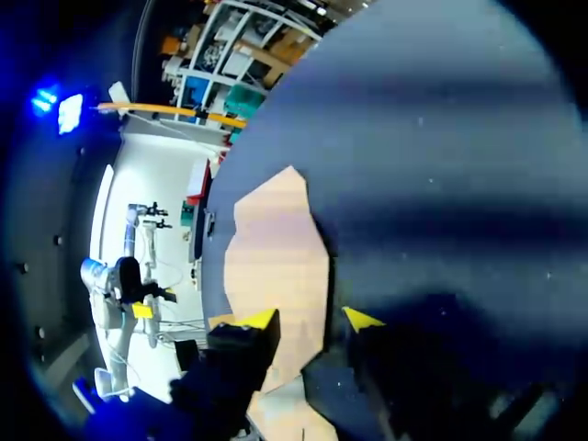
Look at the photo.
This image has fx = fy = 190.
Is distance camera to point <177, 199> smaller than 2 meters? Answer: No.
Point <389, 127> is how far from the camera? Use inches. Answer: Estimated at 3.9 inches.
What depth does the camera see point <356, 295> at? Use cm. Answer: Somewhere near 11.0 centimeters.
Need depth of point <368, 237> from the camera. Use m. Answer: It's roughly 0.108 meters from the lens.
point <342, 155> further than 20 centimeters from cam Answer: No.
